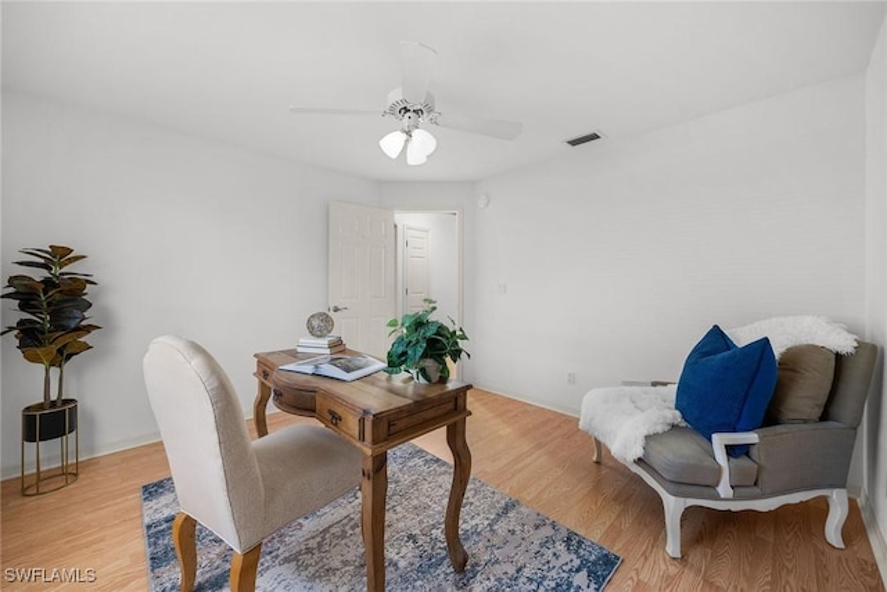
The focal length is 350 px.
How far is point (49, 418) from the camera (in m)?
2.08
